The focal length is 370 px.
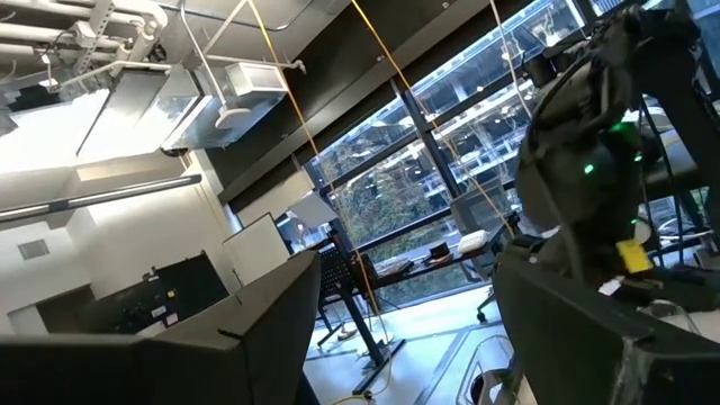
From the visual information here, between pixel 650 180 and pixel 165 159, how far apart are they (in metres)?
4.33

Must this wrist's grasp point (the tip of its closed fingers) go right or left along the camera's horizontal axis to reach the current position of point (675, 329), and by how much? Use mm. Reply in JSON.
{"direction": "right", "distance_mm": 42}

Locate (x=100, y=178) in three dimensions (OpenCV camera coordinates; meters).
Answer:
(-2.549, -0.270, 3.501)

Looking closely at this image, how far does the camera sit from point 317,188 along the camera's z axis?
3.81 m

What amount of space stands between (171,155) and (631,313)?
182.21 inches

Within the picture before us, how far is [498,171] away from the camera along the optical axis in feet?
9.86

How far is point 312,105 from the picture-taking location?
353.1 cm

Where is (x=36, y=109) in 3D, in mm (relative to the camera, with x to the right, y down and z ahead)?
(-2067, -611, 2280)

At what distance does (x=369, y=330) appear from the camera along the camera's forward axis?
9.540ft

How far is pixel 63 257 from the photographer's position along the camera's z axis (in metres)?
3.38

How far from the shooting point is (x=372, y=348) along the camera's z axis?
2.88 meters

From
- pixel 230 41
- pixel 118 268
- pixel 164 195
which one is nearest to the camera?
pixel 230 41

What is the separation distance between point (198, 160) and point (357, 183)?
199.9 cm

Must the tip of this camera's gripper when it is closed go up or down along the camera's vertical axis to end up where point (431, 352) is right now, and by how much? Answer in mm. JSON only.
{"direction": "down", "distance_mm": 1048}

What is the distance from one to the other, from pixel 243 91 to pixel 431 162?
1726mm

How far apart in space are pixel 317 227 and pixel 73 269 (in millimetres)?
2335

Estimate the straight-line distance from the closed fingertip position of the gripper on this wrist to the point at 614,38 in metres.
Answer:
0.42

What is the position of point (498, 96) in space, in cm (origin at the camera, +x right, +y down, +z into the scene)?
(108.1, -87.6, 289.1)

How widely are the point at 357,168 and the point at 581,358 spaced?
3545mm

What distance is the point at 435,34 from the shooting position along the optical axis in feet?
9.39

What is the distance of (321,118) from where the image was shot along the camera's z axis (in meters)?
3.51

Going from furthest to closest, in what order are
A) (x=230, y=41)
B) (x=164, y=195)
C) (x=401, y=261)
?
1. (x=164, y=195)
2. (x=230, y=41)
3. (x=401, y=261)

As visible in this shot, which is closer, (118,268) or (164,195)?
(118,268)

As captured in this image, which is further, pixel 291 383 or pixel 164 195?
pixel 164 195

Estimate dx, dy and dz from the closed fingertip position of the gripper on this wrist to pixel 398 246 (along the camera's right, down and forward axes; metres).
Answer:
(0.334, 0.375, 3.422)

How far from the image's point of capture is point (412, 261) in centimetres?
223.8
